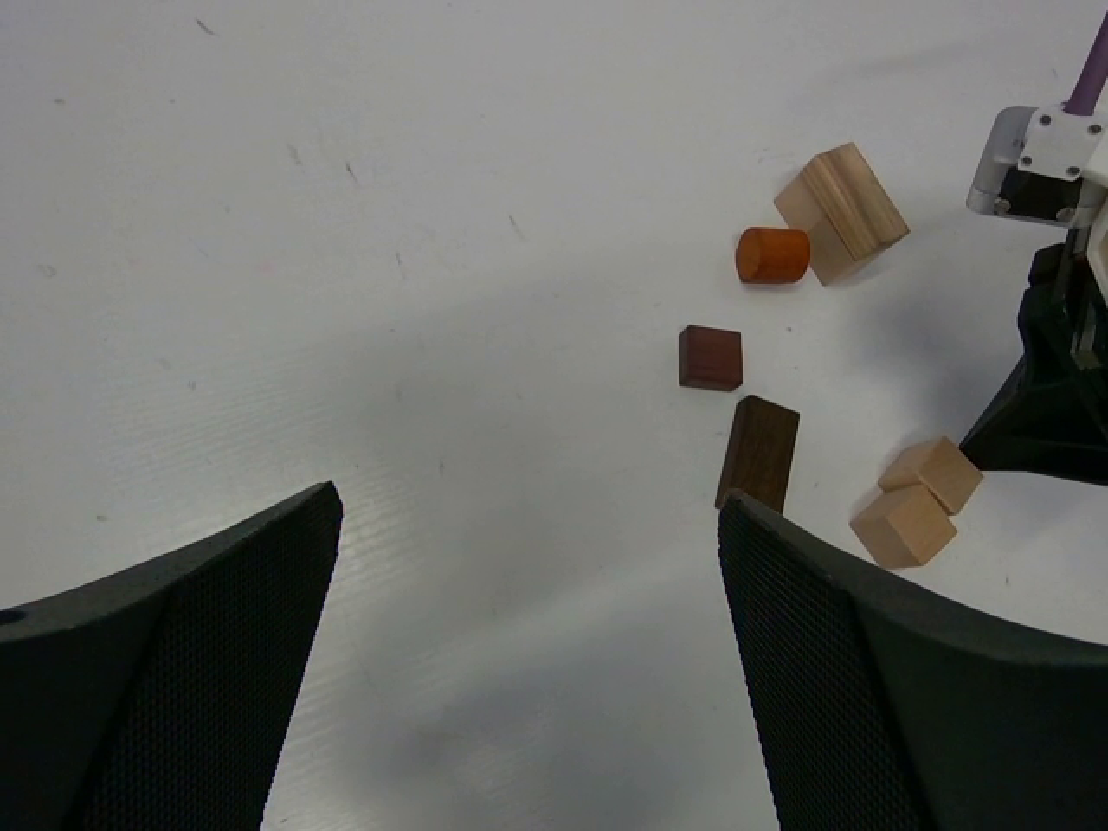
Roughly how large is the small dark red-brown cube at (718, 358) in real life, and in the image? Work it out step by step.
Physical size: about 3.3 cm
Opposite edges: (679, 358), (741, 358)
Size in the image = 741 - 679 = 62 px
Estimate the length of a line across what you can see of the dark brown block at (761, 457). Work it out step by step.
Physical size: about 3.2 cm
Opposite edges: (727, 450), (790, 463)
Size in the image = sqrt((790 - 727)^2 + (463 - 450)^2) = 64 px
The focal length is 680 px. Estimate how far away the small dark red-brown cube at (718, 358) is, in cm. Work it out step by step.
Distance from the camera = focal length * physical size / size in the image = 680 * 3.3 / 62 = 36.2 cm
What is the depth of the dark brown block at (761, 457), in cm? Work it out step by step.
Distance from the camera = focal length * physical size / size in the image = 680 * 3.2 / 64 = 34.0 cm
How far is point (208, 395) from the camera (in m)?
0.299
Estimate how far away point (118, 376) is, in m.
0.292
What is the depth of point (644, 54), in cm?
41.0
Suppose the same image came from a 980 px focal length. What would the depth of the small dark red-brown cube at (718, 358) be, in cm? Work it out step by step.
Distance from the camera = focal length * physical size / size in the image = 980 * 3.3 / 62 = 52.2 cm
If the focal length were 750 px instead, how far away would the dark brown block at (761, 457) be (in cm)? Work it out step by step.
Distance from the camera = focal length * physical size / size in the image = 750 * 3.2 / 64 = 37.5 cm
